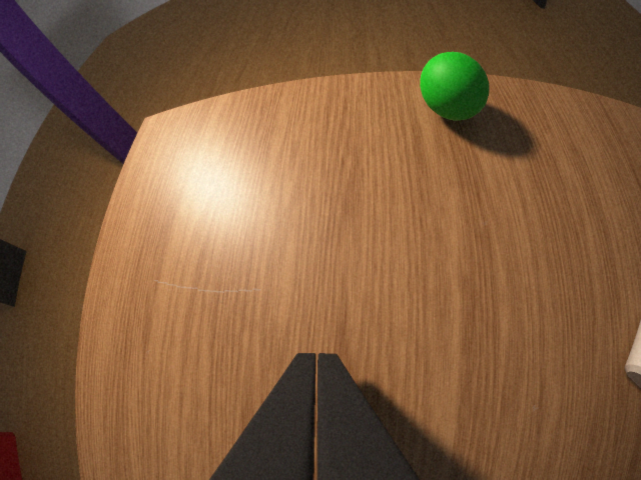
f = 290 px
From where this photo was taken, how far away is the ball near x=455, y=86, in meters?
0.12 meters

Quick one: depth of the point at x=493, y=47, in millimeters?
1183 millimeters

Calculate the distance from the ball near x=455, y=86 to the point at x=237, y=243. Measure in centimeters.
14 centimeters

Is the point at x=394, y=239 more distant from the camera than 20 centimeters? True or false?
false

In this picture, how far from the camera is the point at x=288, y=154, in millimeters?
160 millimeters

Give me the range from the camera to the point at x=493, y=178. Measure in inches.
5 inches

